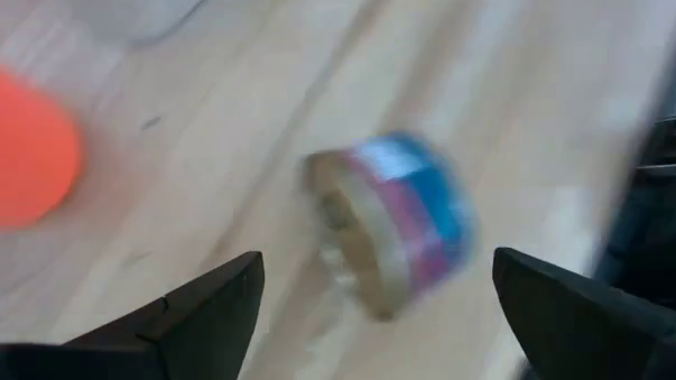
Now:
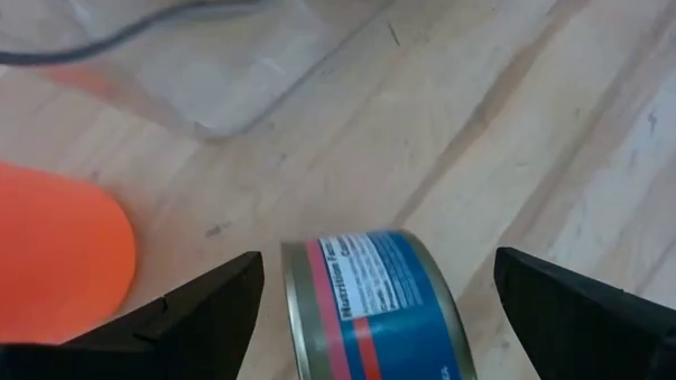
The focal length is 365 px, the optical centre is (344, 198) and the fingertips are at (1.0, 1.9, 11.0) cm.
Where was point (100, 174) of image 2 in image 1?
[29, 78]
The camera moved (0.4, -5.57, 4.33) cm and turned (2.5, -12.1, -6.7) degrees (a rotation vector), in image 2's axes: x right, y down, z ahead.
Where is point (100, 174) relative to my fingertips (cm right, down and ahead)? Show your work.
Same point in image 1: (29, 78)
Lens distortion: small
Without the rotation = (29, 78) rotated by (-2.5, 12.1, 6.7) degrees = (159, 84)
Disparity in y = 84 − 174 = -90 px
Pixels from centre = 84 − 198 = -114 px
Depth = (focal length × move down − pixels from centre × move ahead) ÷ disparity = (365 × (-5.57) − (-114) × 4.33) ÷ (-90) = (-2033.05 − (-493.62)) ÷ (-90) = -1539.43 ÷ (-90) = 17.1 cm
Right of the camera ≈ -11.6 cm
Down from the camera ≈ -1.2 cm
Offset = (right, down, depth) − fingertips = (-11.6, -1.2, 17.1) − (1.0, 1.9, 11.0) = (-12.6, -3.1, 6.1) cm
Is that point where the fingertips would close? no
